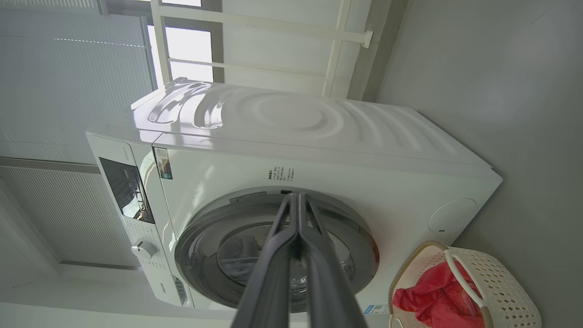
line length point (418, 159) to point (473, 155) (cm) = 16.8
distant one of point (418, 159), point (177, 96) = point (177, 96)
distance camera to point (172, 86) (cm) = 68.0
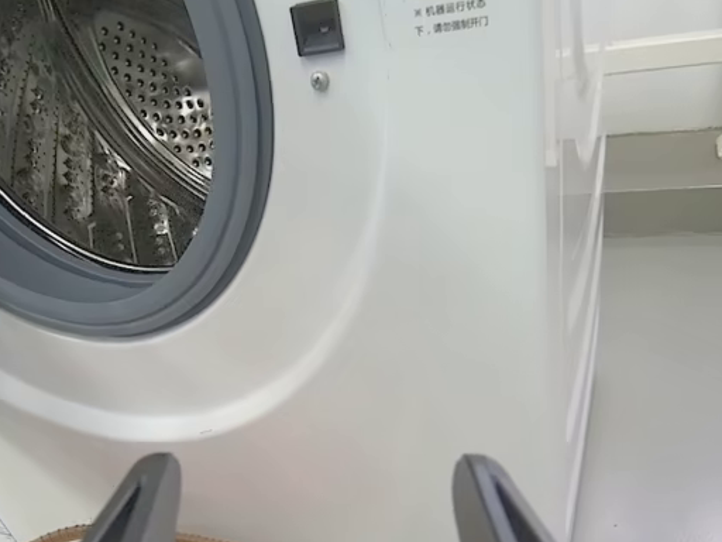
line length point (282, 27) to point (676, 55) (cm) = 104.4
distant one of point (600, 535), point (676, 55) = point (676, 55)
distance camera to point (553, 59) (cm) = 33.4
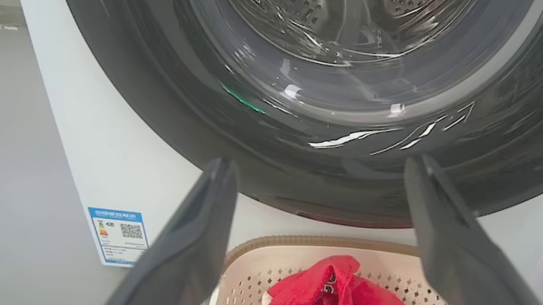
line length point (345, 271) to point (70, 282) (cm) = 43.0
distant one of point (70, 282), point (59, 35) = point (70, 282)
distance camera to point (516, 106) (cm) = 38.2
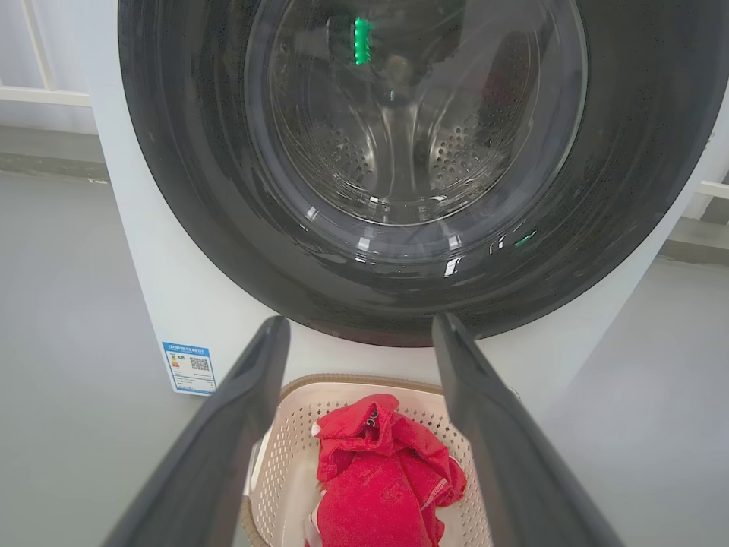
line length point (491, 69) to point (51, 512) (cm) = 75.1
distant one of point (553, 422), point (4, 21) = point (4, 21)
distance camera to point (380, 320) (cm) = 47.2
